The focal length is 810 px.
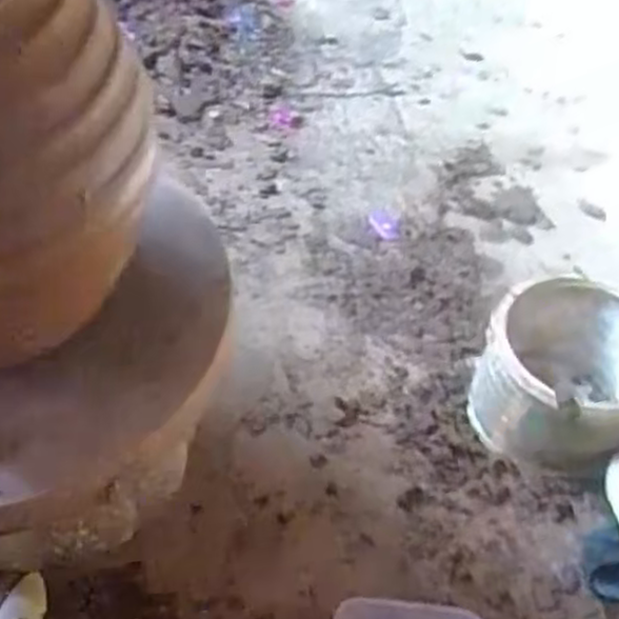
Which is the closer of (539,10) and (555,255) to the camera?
(555,255)

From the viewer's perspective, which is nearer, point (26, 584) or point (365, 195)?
point (26, 584)

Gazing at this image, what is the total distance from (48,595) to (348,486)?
0.322 m

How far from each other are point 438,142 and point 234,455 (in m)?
0.606

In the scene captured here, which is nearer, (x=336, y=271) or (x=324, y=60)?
(x=336, y=271)

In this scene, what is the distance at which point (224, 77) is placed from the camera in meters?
1.280

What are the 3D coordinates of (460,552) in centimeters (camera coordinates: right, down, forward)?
(15.2, 24.5, 81.9)

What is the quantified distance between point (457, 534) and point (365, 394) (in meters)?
0.189

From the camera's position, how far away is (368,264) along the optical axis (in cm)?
105.7

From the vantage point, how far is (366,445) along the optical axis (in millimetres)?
886

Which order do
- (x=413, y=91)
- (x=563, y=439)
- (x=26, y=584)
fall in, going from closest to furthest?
(x=26, y=584) < (x=563, y=439) < (x=413, y=91)

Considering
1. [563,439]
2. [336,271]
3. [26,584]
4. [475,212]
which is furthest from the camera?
[475,212]

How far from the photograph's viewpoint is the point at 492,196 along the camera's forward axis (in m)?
1.155

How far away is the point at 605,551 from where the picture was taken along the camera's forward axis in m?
0.804

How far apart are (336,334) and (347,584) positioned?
1.027 ft

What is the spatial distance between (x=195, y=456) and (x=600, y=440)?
1.348 feet

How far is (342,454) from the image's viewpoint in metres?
0.880

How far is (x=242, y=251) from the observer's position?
3.398 feet

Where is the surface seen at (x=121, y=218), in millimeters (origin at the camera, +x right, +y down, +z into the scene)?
(-118, -57, 508)

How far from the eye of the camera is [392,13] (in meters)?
1.390

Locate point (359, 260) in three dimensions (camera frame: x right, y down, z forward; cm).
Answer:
(6.2, -6.1, 105.6)

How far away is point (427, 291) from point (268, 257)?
20.7cm

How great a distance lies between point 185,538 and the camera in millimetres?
804
